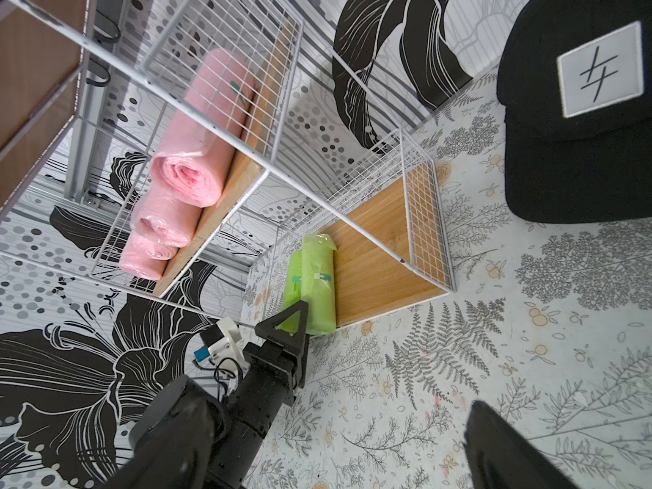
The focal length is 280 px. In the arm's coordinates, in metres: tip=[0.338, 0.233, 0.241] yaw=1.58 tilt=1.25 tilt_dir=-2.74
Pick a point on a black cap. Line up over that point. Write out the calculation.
Black cap: at (622, 78)
Where the gripper would land: (564, 447)
Error right in the image ≈ 0.142 m
Error up in the image ≈ 0.222 m
Image right, in the arm's axes = (cos(yaw), sin(yaw)) = (cos(1.58), sin(1.58)) = (-0.009, 1.000)
Image up, in the arm's axes = (-sin(yaw), cos(yaw)) = (-1.000, -0.009)
Move = error right · image right + error up · image up = 0.142 · (-0.009, 1.000) + 0.222 · (-1.000, -0.009) = (-0.223, 0.140) m
Target = tip + move = (0.338, 0.233) + (-0.223, 0.140) = (0.115, 0.373) m
Length of the move = √((-0.223)² + 0.140²) = 0.263 m
Lined up before the move (within 0.02 m)? 0.263 ≥ 0.02, so no
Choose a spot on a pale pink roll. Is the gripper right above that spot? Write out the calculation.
Pale pink roll: at (162, 217)
Where the gripper would land: (564, 447)
Error right in the image ≈ -0.155 m
Error up in the image ≈ 0.146 m
Image right, in the arm's axes = (cos(yaw), sin(yaw)) = (cos(1.58), sin(1.58)) = (-0.009, 1.000)
Image up, in the arm's axes = (-sin(yaw), cos(yaw)) = (-1.000, -0.009)
Move = error right · image right + error up · image up = -0.155 · (-0.009, 1.000) + 0.146 · (-1.000, -0.009) = (-0.145, -0.156) m
Target = tip + move = (0.338, 0.233) + (-0.145, -0.156) = (0.193, 0.077) m
Length of the move = √((-0.145)² + (-0.156)²) = 0.213 m
Lined up (within 0.02 m)? 0.213 ≥ 0.02, so no
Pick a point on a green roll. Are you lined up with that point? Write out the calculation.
Green roll: at (317, 244)
Where the gripper would land: (564, 447)
Error right in the image ≈ -0.238 m
Error up in the image ≈ 0.277 m
Image right, in the arm's axes = (cos(yaw), sin(yaw)) = (cos(1.58), sin(1.58)) = (-0.009, 1.000)
Image up, in the arm's axes = (-sin(yaw), cos(yaw)) = (-1.000, -0.009)
Move = error right · image right + error up · image up = -0.238 · (-0.009, 1.000) + 0.277 · (-1.000, -0.009) = (-0.275, -0.240) m
Target = tip + move = (0.338, 0.233) + (-0.275, -0.240) = (0.063, -0.007) m
Length of the move = √((-0.275)² + (-0.240)²) = 0.365 m
Lined up (within 0.02 m)? 0.365 ≥ 0.02, so no
